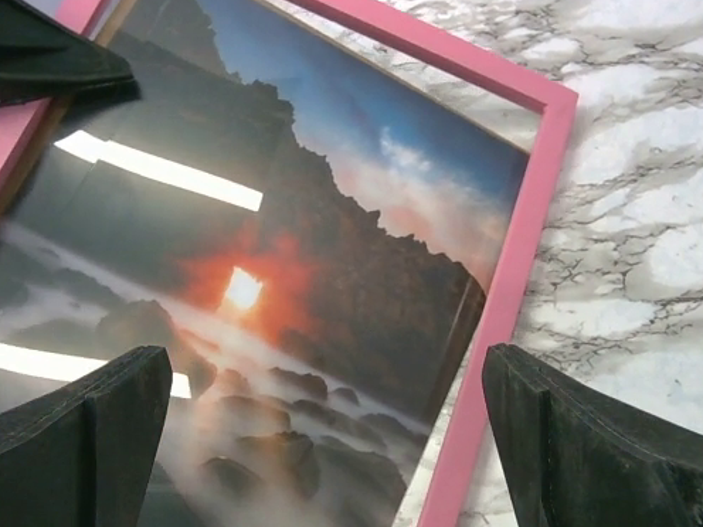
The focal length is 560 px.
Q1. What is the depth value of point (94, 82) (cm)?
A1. Looks like 32.9 centimetres.

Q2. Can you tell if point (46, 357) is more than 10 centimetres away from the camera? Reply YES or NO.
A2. YES

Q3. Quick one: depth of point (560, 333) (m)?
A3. Somewhere near 0.347 metres.

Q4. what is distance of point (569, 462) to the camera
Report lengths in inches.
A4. Maybe 3.7 inches.

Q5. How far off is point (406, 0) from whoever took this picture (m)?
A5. Close to 0.554 metres.

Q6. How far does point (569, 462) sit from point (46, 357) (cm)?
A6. About 28.7 centimetres apart.

